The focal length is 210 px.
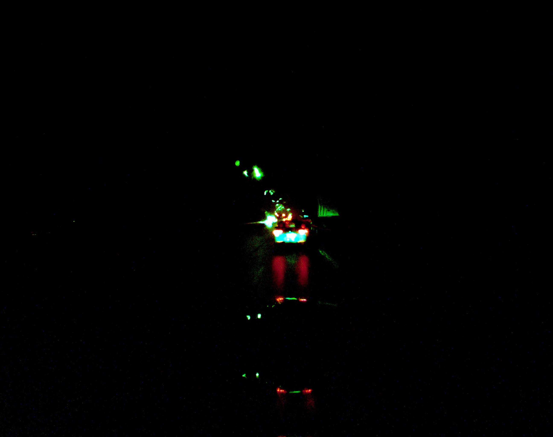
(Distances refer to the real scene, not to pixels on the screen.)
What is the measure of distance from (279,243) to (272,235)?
20.9 inches

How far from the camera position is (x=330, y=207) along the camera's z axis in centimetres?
2129

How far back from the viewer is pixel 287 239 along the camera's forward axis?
986 cm

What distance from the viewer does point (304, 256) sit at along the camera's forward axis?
8.25 metres

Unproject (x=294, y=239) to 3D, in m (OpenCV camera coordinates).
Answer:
(0.69, 1.05, 9.86)

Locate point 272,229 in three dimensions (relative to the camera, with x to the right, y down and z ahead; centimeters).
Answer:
(-40, 58, 1008)

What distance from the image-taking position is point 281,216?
61.9m

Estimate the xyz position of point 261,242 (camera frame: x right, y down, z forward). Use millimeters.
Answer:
(-1236, 1630, 13635)

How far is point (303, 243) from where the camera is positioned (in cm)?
987

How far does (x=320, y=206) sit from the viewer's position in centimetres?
2134

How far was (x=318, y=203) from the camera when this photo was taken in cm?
2136

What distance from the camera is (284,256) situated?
9.80 m

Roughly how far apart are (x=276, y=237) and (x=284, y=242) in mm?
462

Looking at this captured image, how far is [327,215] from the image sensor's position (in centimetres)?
2129
